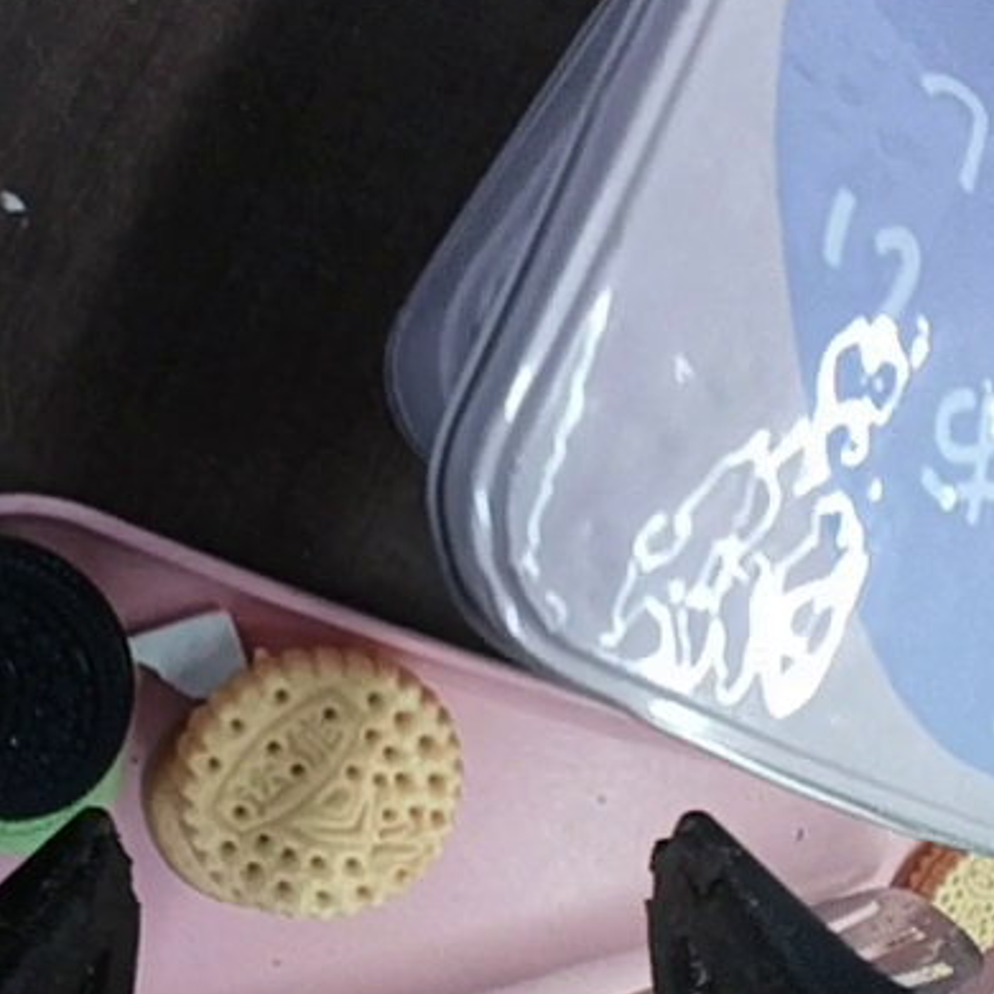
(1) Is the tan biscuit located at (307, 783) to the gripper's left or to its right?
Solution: Left
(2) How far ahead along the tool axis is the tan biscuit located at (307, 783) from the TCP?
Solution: 3 centimeters
